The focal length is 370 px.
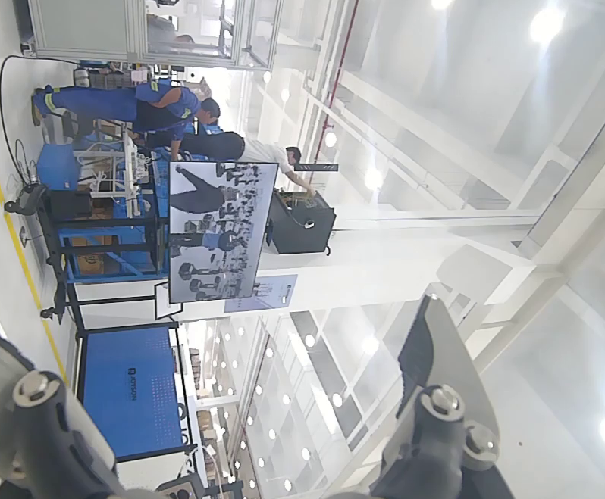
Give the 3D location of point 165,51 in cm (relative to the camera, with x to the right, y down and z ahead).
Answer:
(-114.4, -167.1, 302.7)

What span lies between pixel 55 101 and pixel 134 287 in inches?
73.12

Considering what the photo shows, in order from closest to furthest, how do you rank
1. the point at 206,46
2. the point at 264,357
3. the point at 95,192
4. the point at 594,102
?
1. the point at 95,192
2. the point at 206,46
3. the point at 594,102
4. the point at 264,357

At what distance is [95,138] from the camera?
3.798 meters

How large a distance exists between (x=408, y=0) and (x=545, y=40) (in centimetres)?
208.6

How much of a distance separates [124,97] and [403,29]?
16.689 ft

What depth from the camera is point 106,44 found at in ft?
9.012

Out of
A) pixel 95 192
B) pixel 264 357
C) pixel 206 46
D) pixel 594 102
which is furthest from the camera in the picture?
pixel 264 357

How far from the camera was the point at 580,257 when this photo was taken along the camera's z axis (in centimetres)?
633.2

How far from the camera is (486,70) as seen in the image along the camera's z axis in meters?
5.883

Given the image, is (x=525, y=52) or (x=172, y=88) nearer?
(x=172, y=88)

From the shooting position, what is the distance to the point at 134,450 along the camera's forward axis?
9.623ft

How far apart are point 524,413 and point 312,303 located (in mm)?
5181

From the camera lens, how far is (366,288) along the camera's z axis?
506.2 cm

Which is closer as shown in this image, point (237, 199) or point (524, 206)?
point (237, 199)

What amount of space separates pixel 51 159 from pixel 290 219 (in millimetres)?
2420

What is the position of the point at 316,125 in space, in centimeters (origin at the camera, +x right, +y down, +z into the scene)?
(25.1, -237.1, 727.9)

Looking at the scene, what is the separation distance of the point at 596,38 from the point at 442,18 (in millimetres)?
2018

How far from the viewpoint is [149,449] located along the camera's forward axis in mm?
2983

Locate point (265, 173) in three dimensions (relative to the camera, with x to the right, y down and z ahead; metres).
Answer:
(-0.284, -0.583, 2.829)

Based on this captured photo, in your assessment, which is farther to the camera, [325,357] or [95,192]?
[325,357]

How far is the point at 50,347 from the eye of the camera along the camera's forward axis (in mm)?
2687

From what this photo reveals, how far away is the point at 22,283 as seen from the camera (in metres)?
2.195
